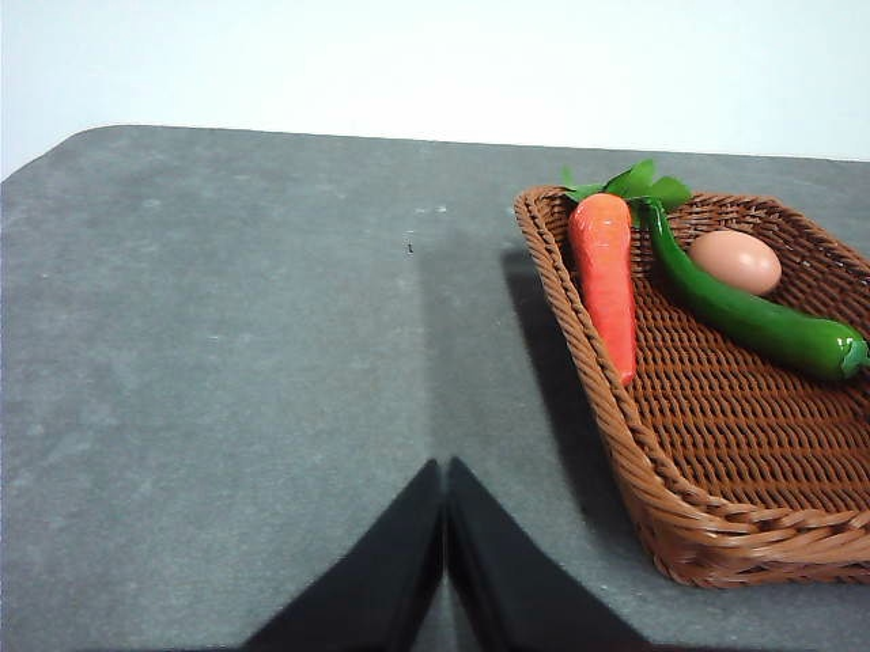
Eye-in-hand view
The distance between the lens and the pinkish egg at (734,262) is 0.394 m.
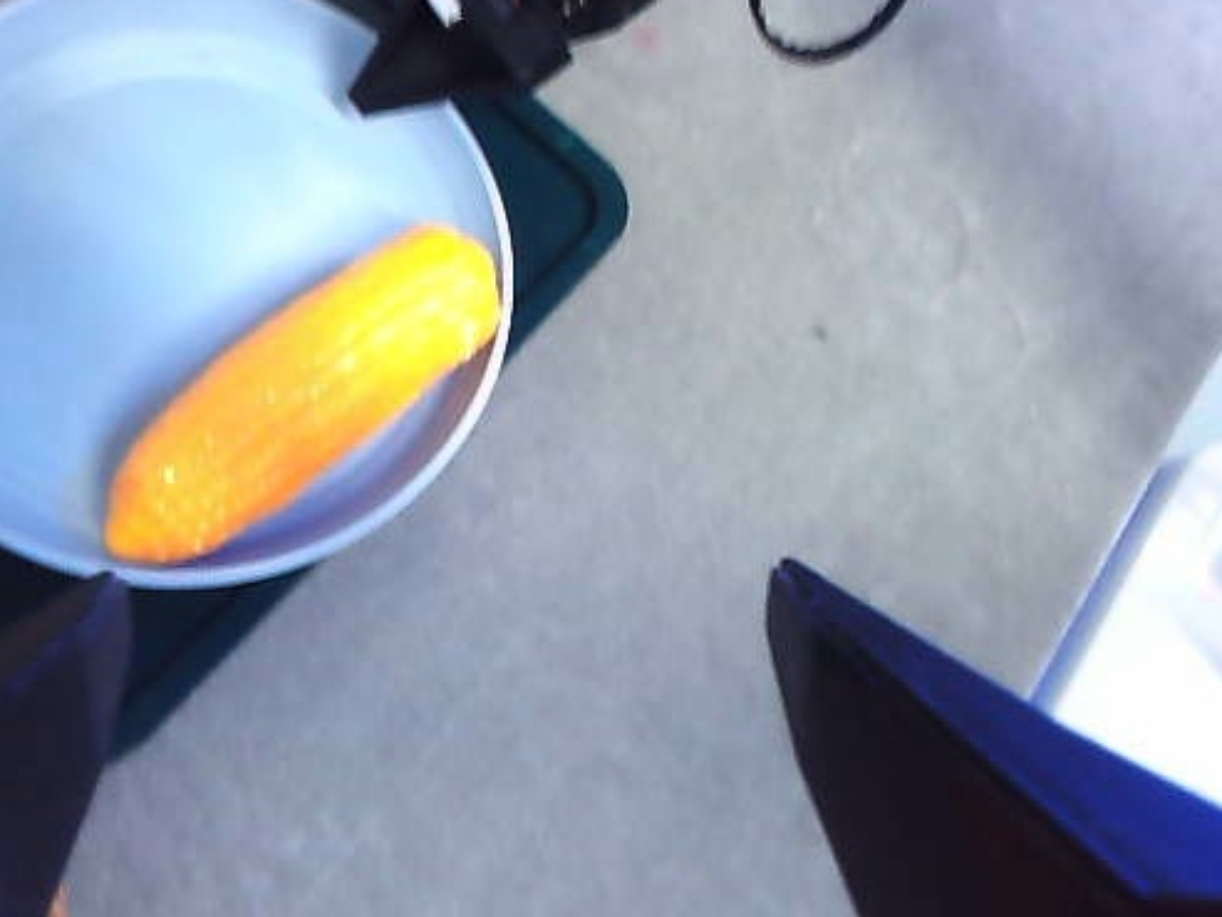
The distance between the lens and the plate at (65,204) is 0.369 m.
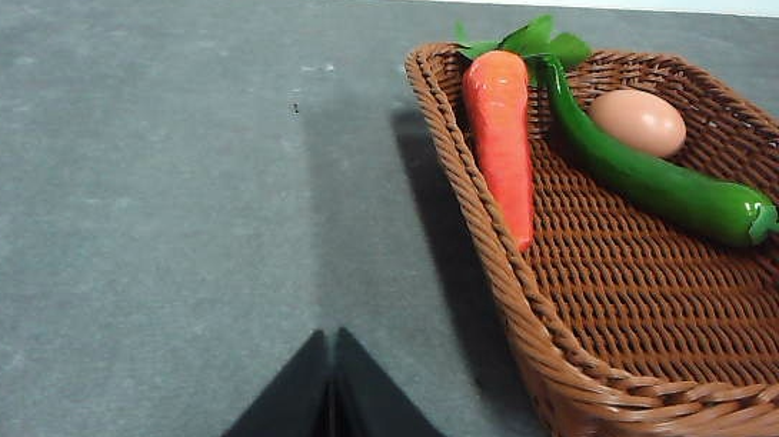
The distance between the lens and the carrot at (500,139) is 0.352 m.
